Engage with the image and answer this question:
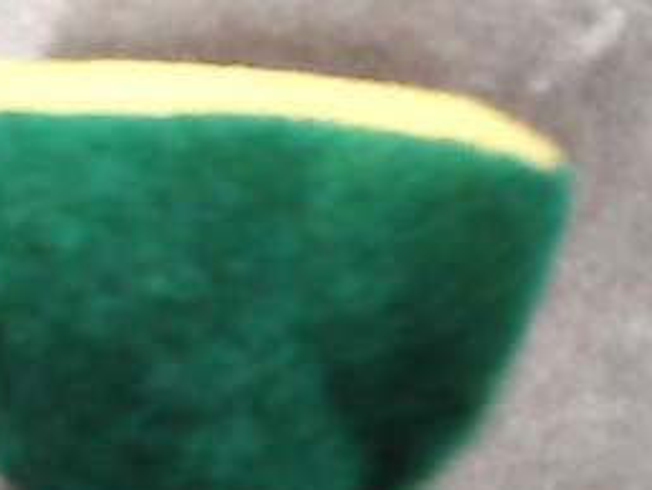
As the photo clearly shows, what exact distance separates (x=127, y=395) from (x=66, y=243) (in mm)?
16

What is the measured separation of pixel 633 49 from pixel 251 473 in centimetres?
6.8

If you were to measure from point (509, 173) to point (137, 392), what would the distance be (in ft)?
0.16

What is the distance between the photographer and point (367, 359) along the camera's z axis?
12.0 cm

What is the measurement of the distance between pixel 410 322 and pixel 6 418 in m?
0.04

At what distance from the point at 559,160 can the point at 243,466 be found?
55 millimetres

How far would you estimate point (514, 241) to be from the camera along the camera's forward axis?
0.13m

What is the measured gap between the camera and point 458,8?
0.14m

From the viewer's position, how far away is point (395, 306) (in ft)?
0.39

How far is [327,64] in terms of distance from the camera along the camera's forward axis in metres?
0.14

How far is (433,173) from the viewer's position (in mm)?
121

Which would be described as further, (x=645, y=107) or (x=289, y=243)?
(x=645, y=107)

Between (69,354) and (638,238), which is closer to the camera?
(69,354)

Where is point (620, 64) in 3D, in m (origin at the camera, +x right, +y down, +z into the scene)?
(0.034, -0.021, 0.139)

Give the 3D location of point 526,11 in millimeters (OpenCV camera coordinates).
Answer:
(23, -27, 138)

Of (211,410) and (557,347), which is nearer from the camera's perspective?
(211,410)

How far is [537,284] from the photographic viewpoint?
137 mm

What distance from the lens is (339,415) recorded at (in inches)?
4.68

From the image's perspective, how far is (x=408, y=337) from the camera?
12.2cm

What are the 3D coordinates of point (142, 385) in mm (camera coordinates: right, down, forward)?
(-18, 14, 112)

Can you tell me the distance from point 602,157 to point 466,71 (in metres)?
0.02
